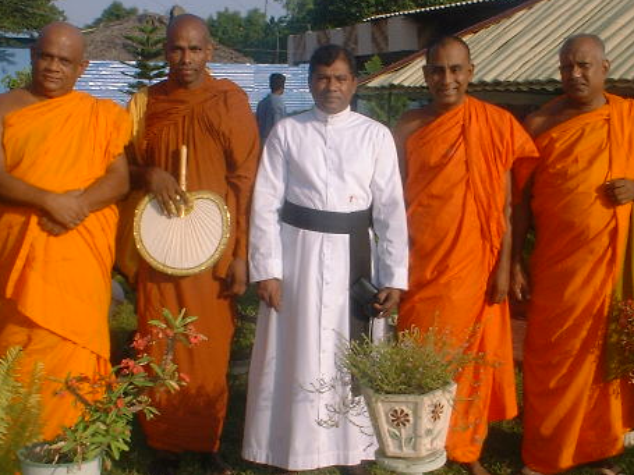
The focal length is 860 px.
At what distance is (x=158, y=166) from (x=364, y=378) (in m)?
1.77

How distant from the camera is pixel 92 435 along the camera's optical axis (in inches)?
105

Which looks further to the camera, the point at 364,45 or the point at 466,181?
the point at 364,45

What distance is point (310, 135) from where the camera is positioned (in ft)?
13.3

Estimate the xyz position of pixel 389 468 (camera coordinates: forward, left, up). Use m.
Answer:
(2.94, -0.25, -0.79)

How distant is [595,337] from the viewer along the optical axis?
417cm

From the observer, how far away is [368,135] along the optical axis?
405 cm

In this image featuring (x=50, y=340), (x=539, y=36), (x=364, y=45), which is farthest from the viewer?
(x=364, y=45)

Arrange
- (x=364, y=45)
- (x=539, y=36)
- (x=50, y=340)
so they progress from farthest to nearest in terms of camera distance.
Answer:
(x=364, y=45) → (x=539, y=36) → (x=50, y=340)

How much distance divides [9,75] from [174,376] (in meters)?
23.0

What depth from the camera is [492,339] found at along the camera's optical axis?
4.25m

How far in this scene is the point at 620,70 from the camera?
783 cm

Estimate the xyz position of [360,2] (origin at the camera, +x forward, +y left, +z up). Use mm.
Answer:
(38572, -1950, 10634)

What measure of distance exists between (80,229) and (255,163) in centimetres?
91

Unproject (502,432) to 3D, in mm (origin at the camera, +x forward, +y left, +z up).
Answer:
(4926, -1061, -1117)

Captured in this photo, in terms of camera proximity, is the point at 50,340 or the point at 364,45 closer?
the point at 50,340

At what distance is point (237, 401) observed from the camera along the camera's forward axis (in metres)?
5.49

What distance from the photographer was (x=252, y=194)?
414 cm

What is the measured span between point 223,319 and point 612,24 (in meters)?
6.33

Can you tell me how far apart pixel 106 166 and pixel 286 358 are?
1.26 meters

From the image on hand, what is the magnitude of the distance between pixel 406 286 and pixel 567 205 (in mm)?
912

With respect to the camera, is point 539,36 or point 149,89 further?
point 539,36

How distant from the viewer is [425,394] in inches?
112
